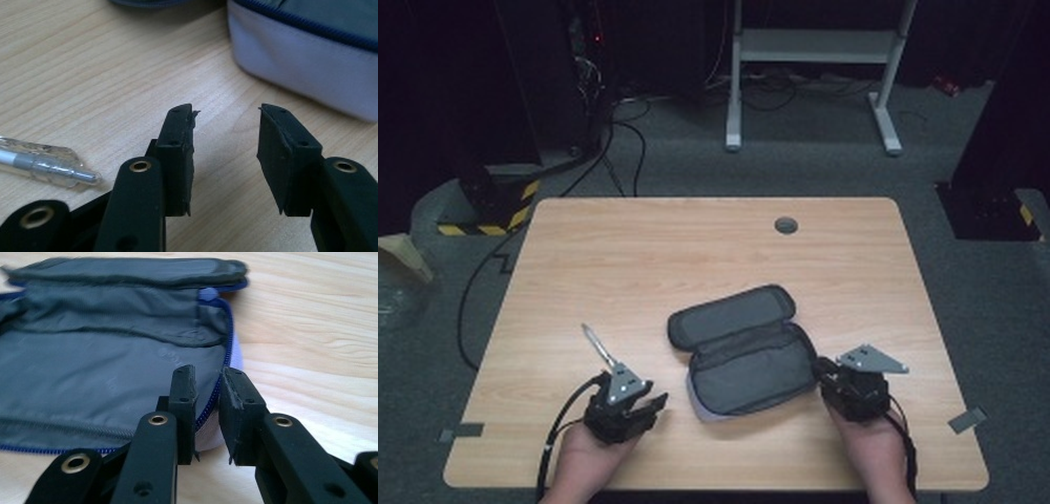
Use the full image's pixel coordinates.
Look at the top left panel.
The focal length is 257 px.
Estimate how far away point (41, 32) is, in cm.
16.6
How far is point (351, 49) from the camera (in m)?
0.12
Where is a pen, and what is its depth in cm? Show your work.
Pixel: (27, 160)
Endpoints: (21, 174), (29, 142)
Apparent size = sqrt((29 - 21)**2 + (174 - 142)**2) = 33 px
True size ~ 1.5 cm
Distance = focal length * true size / apparent size = 257 * 1.5 / 33 = 11.7 cm
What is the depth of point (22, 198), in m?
0.12
